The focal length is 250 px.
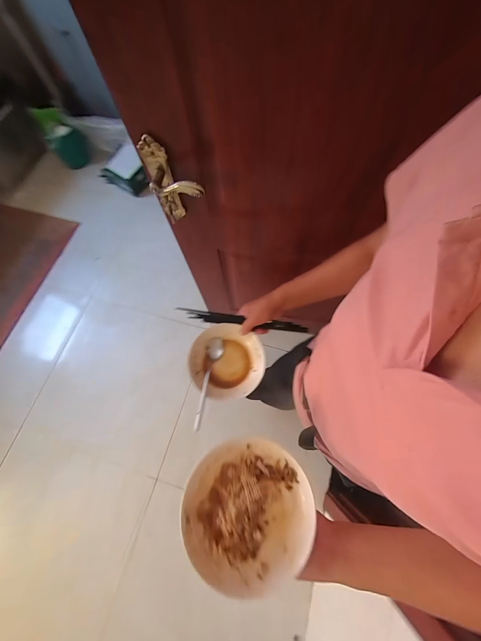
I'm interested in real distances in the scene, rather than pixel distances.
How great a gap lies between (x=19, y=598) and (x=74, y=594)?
234mm

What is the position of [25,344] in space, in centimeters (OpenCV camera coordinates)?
(-139.7, 15.4, 162.2)

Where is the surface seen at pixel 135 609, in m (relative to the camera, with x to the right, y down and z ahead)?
(-0.478, 1.316, 1.134)

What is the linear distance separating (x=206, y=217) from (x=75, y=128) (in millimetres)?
2029

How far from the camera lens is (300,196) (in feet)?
1.866

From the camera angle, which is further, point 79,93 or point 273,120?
point 79,93

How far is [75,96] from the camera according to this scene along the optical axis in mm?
1901

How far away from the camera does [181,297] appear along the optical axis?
174.6 cm

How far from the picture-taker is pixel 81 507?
1376 millimetres

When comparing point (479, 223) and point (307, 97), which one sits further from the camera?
point (307, 97)

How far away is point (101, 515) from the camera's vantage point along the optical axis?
136.7cm

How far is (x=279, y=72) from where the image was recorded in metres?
0.251

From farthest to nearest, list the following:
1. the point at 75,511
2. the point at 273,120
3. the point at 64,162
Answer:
the point at 64,162 → the point at 75,511 → the point at 273,120

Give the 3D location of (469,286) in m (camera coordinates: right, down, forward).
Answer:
(0.143, -0.021, 0.156)

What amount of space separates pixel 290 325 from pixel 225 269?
404 millimetres

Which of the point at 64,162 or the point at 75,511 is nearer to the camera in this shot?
the point at 75,511

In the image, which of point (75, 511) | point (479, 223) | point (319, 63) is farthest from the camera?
point (75, 511)

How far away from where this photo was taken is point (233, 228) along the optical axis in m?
0.689

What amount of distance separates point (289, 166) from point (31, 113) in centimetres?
225.0

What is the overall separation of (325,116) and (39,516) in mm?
2034

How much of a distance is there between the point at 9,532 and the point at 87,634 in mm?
619

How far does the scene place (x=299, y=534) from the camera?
12.92 inches

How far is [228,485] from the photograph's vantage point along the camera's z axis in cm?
34.4
